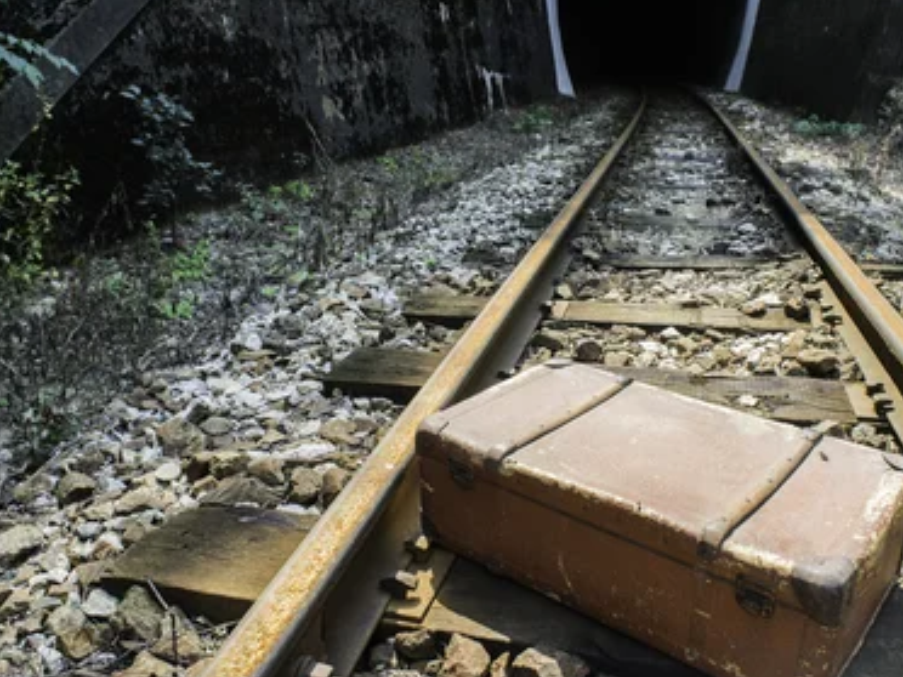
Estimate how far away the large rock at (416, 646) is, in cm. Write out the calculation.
Endpoints: (393, 647), (438, 647)
Real size ≈ 8.8 cm
Size in the image = 438 − 393 = 45 px
Focal length ≈ 790 px
Distance from the camera = focal length × real size ÷ size in the image = 790 × 8.8 ÷ 45 = 154.5 cm
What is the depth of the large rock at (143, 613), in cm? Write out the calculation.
Endpoints: (140, 585), (140, 641)
Real size ≈ 11.7 cm
Size in the image = 641 − 585 = 56 px
Distance from the camera = focal length × real size ÷ size in the image = 790 × 11.7 ÷ 56 = 165.1 cm
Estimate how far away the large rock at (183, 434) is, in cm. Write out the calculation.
Endpoints: (157, 437), (204, 437)
Real size ≈ 14.2 cm
Size in the image = 204 − 157 = 47 px
Distance from the camera = focal length × real size ÷ size in the image = 790 × 14.2 ÷ 47 = 238.7 cm
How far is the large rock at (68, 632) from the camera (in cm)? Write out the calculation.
Endpoints: (54, 609), (90, 654)
Real size ≈ 11.8 cm
Size in the image = √((90 − 54)² + (654 − 609)²) = 58 px
Distance from the camera = focal length × real size ÷ size in the image = 790 × 11.8 ÷ 58 = 160.7 cm
